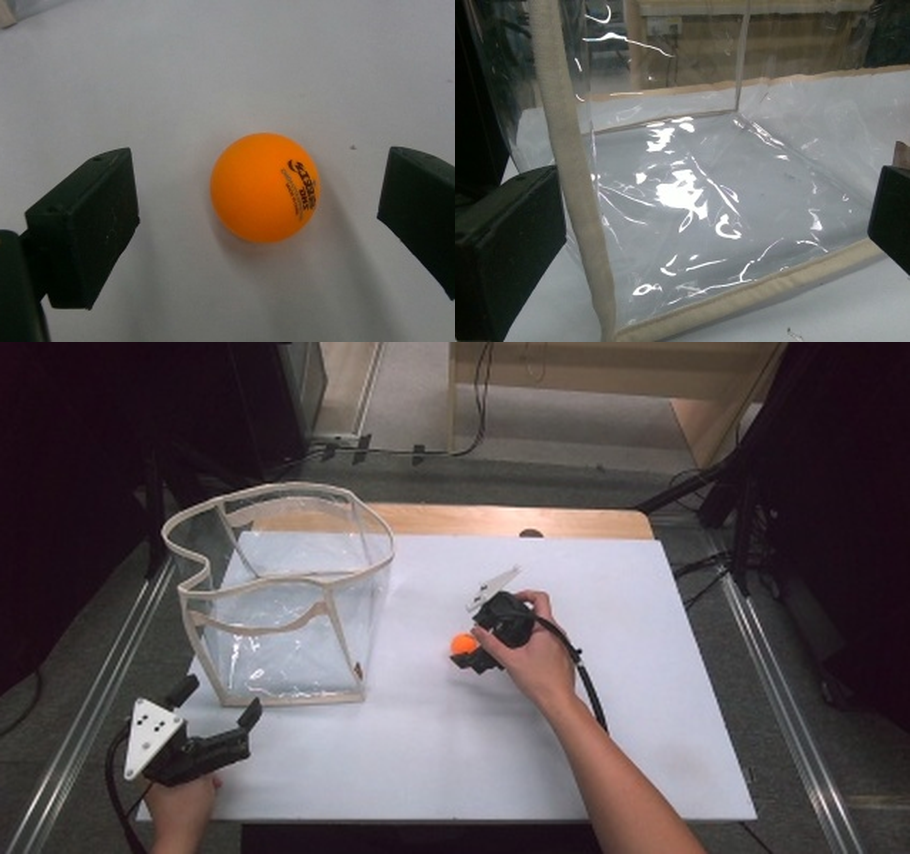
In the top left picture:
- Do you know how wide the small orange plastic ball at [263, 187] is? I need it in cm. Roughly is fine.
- About 4 cm.
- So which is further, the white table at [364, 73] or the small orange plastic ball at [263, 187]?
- The white table.
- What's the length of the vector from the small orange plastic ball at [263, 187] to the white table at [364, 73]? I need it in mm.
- About 92 mm.
